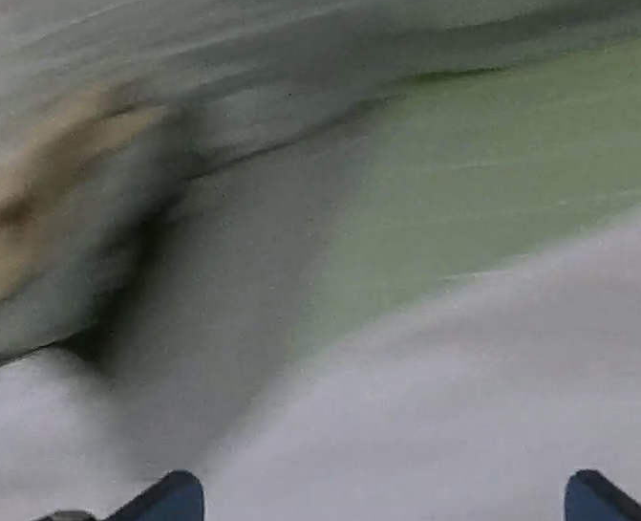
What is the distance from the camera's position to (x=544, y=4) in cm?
47.5

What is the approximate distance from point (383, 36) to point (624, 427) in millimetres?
371

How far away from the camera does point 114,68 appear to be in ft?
1.943

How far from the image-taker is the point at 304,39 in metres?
0.535

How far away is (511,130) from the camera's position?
461 millimetres

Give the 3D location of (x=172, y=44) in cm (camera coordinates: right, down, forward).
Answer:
(-12.4, -17.8, 55.8)

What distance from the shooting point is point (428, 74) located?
54.2cm

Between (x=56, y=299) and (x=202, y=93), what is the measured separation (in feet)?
0.713

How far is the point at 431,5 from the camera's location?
0.497 metres

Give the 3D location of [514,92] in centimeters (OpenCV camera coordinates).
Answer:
(13.7, -12.2, 48.8)

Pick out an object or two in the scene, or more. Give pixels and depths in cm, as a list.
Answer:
- green mat (613, 121): 41.1 cm

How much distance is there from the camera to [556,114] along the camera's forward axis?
1.468 ft

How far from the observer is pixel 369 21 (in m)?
0.516
